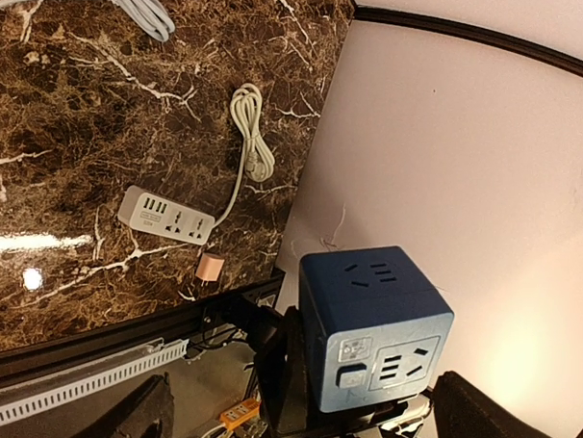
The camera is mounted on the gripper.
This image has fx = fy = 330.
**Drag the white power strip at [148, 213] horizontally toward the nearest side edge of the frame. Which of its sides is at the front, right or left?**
left

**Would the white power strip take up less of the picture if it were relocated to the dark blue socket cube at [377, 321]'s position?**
no

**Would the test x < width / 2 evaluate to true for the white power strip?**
yes

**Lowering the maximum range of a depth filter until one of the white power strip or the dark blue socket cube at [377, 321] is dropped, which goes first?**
the white power strip

